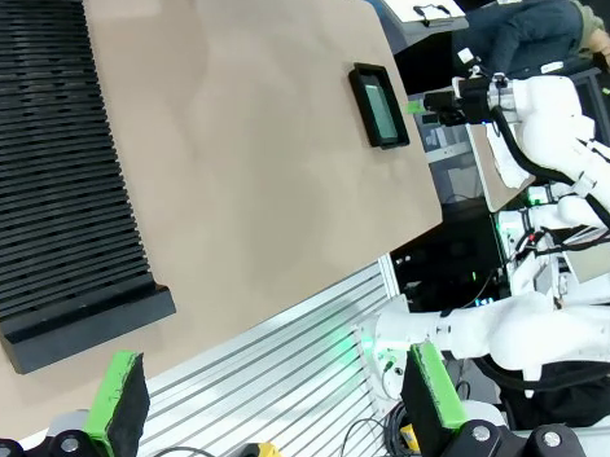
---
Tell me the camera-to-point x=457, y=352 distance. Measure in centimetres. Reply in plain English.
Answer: Roughly 99.1 cm from the viewpoint.
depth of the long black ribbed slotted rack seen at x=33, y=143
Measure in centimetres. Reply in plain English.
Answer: Roughly 41.0 cm from the viewpoint.
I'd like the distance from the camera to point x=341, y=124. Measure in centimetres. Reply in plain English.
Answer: The depth is 88.4 cm.
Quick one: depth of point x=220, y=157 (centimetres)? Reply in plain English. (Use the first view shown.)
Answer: It's roughly 63.6 cm from the lens.
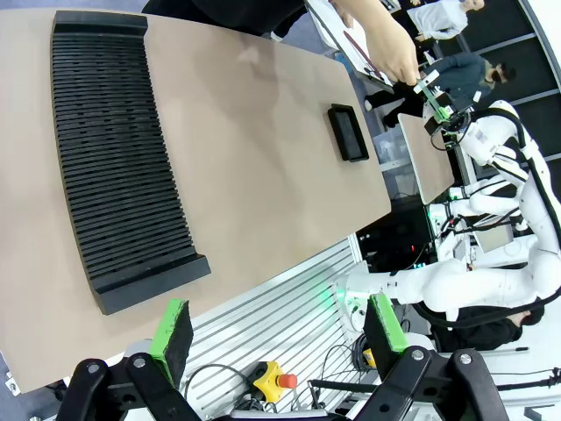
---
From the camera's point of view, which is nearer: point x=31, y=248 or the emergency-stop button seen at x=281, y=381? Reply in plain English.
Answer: Point x=31, y=248 is closer to the camera.
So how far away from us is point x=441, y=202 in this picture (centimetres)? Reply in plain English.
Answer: Point x=441, y=202 sits about 218.0 cm away.
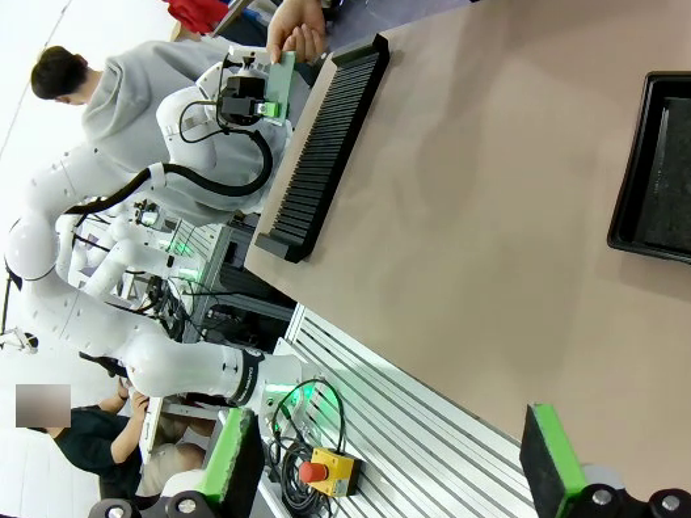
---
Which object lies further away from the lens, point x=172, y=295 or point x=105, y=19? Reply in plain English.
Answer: The farther one is point x=105, y=19.
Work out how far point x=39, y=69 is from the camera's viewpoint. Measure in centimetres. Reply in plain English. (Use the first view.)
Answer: About 42.4 cm.
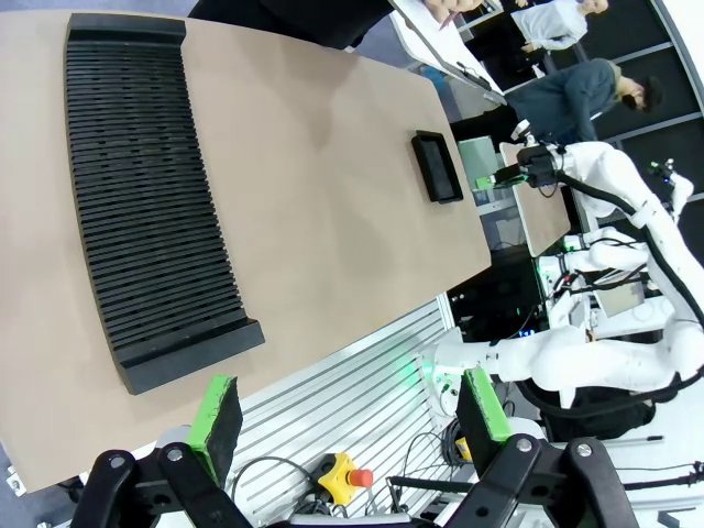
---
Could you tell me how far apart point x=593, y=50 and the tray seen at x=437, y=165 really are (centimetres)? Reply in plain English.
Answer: Just about 419.2 cm.
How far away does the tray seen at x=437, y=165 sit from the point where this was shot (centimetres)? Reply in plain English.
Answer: Maybe 98.8 cm.
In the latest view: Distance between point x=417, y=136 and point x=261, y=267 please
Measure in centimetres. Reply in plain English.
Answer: Estimated: 56.4 cm.
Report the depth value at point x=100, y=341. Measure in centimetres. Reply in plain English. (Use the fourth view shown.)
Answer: Depth: 37.1 cm.
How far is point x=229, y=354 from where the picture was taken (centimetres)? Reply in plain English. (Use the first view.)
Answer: Somewhere near 76.7 cm.
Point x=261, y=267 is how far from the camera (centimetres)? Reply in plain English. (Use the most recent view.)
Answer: Maybe 56.2 cm.
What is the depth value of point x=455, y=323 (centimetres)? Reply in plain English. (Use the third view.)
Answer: Approximately 53.8 cm.
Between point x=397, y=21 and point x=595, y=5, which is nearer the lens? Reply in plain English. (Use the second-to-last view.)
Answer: Point x=595, y=5, by the look of it.
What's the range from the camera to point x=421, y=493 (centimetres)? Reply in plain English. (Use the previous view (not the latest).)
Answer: Close to 67.6 cm.
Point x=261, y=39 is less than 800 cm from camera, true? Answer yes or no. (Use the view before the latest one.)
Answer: yes
